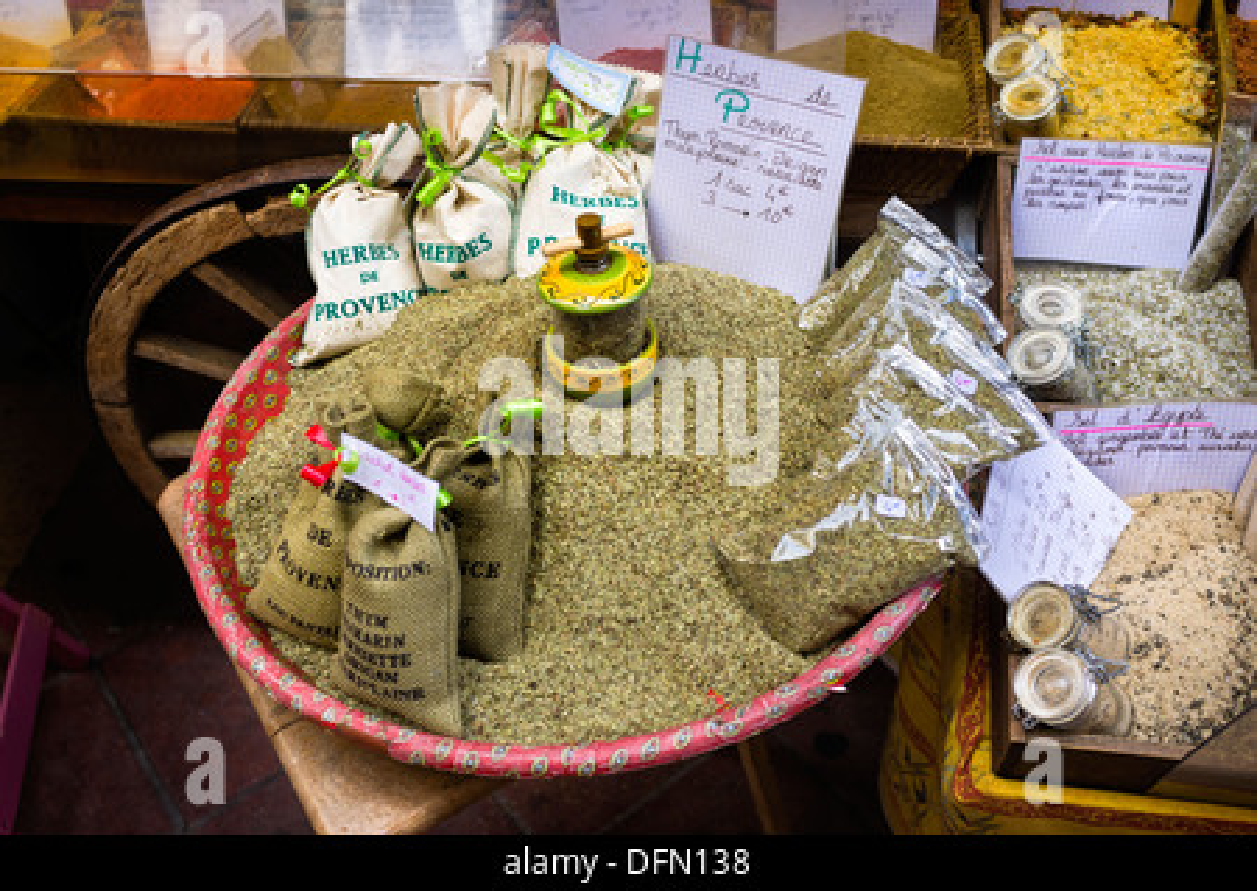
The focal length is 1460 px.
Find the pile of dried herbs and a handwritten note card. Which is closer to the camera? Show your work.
Pile of dried herbs: pixel (655, 504), depth ≈ 102.7 cm
Handwritten note card: pixel (750, 166), depth ≈ 117.6 cm
Depths: 102.7 < 117.6
Closer: pile of dried herbs
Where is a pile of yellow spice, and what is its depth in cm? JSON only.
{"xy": [1132, 79], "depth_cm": 139.9}
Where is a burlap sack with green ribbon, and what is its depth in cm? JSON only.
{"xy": [314, 540], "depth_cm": 99.5}
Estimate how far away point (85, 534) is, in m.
1.80
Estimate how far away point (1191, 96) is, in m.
1.37
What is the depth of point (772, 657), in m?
0.98
